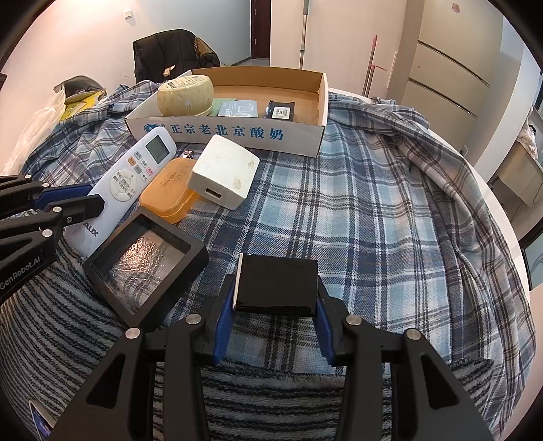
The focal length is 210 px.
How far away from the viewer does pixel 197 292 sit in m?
0.124

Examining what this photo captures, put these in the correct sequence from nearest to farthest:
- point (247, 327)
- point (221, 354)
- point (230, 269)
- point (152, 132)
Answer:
point (221, 354) < point (247, 327) < point (230, 269) < point (152, 132)

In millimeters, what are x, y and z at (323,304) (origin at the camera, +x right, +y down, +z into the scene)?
(24, 35, 87)

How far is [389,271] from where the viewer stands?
13.2 cm

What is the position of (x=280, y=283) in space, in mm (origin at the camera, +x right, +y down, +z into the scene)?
(5, 27, 97)

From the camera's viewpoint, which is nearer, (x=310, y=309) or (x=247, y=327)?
(x=310, y=309)

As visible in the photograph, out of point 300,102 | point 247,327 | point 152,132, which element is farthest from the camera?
point 300,102

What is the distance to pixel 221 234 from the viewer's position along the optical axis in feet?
0.487

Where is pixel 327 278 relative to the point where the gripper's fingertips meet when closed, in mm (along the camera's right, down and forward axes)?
(36, -2, 2)

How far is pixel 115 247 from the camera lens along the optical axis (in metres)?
0.122

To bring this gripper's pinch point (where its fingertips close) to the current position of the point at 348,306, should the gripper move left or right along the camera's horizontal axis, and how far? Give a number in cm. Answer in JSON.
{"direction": "right", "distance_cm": 4.9}

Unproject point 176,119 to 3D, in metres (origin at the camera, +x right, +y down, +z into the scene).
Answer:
(-0.099, -0.113, 0.184)

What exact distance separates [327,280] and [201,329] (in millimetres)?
88

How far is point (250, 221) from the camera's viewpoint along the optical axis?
15.5 centimetres

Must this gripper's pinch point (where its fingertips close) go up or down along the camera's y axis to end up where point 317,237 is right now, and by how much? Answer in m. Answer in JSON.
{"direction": "up", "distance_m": 0.028}

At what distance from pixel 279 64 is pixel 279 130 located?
160.3 cm

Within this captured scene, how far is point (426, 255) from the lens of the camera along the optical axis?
0.460ft

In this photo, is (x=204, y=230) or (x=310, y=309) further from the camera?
(x=204, y=230)

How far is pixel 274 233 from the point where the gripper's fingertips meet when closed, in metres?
0.038

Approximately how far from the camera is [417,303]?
11.8cm

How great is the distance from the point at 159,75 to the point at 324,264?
162.7 centimetres

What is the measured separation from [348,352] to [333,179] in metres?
0.154

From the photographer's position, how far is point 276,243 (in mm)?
146

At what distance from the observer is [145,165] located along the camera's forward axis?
16.3 cm

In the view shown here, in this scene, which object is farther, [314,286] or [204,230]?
[204,230]

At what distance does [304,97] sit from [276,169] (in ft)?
0.594

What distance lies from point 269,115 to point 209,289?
0.631 ft
